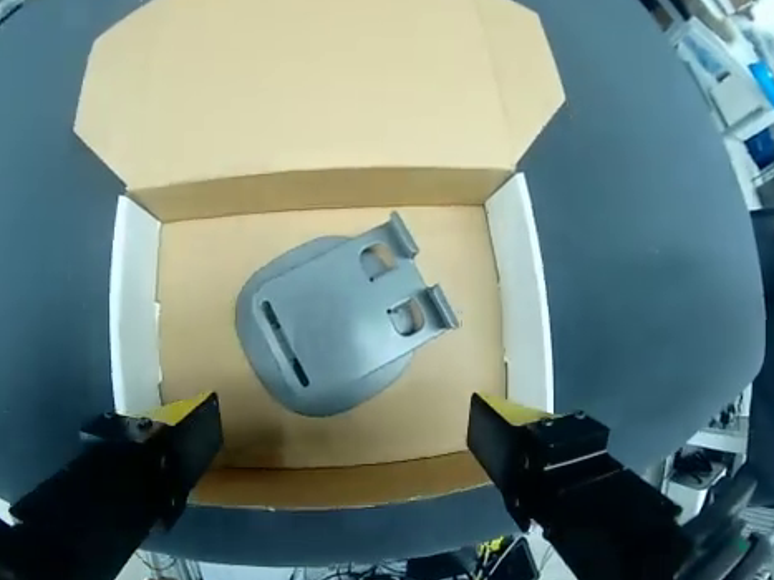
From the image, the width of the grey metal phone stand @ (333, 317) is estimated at 100 millimetres.
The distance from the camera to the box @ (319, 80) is 156 millimetres.
